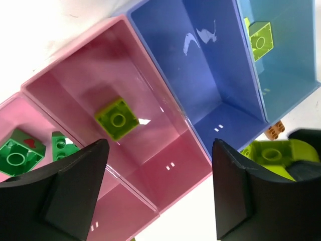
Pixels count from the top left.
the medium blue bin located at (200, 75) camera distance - 0.235 m
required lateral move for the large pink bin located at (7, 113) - left
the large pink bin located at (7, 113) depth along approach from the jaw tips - 0.032 m
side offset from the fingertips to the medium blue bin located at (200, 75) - right: 0.053 m
